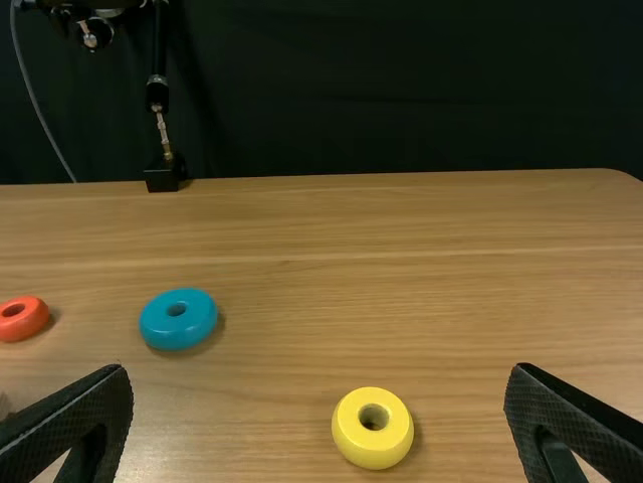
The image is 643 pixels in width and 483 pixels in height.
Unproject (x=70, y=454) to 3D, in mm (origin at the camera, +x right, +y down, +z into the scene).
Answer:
(-53, 45, 83)

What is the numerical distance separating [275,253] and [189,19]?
43.8 centimetres

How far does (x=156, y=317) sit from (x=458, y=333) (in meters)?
0.247

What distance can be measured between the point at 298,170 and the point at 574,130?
1.561 feet

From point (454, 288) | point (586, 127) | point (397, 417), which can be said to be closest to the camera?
point (397, 417)

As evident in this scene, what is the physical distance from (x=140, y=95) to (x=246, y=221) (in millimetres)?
351

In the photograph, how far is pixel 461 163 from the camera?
0.692 meters

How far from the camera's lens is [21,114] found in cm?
69.0

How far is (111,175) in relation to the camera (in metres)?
0.737

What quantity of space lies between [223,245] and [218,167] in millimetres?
325

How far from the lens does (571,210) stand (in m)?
0.492

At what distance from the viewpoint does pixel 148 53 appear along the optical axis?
0.621 m

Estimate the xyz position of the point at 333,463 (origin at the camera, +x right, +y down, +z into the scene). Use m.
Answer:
(0.011, 0.131, 0.231)

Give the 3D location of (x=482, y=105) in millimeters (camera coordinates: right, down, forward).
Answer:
(277, -228, 641)

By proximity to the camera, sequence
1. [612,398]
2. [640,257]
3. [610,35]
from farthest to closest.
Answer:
[610,35] → [640,257] → [612,398]

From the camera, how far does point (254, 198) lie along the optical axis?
1.803 ft

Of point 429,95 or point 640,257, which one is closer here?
point 640,257

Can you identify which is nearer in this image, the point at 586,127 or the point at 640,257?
the point at 640,257

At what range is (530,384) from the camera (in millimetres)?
83

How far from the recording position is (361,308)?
0.349m

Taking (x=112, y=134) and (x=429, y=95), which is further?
(x=112, y=134)

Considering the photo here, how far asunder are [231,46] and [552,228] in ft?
1.773

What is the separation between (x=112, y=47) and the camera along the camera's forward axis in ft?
2.043
